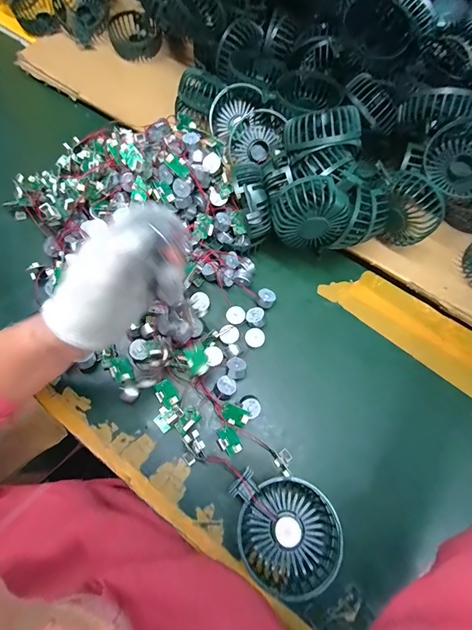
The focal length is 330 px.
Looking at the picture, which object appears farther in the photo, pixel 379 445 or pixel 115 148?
pixel 115 148

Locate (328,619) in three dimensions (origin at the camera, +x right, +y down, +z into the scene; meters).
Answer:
(0.087, 0.285, 0.305)

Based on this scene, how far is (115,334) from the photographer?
10.64 inches

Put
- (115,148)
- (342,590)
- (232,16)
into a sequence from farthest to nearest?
(232,16) → (115,148) → (342,590)

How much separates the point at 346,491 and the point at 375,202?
1.035ft

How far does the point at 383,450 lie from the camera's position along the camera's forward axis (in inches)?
14.59

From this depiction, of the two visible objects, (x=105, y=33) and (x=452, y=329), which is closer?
(x=452, y=329)

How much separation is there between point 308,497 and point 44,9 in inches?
36.74

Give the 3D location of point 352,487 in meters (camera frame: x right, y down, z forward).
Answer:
(0.126, 0.187, 0.352)

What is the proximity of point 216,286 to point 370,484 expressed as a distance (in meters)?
0.29

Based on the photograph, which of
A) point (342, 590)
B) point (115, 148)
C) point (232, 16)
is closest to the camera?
point (342, 590)

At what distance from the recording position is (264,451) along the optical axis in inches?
14.20

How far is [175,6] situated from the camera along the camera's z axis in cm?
49.7

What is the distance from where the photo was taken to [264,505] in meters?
0.32

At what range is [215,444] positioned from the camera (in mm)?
359

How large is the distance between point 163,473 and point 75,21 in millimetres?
766

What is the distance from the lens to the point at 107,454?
13.72 inches

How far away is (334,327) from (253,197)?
0.621ft

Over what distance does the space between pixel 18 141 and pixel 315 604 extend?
78.1 centimetres

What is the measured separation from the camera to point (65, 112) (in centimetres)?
55.7

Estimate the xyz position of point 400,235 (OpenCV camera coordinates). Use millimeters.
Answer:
(220, -105, 434)

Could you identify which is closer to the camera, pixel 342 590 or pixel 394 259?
pixel 342 590

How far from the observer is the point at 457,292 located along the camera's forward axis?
41.6 centimetres
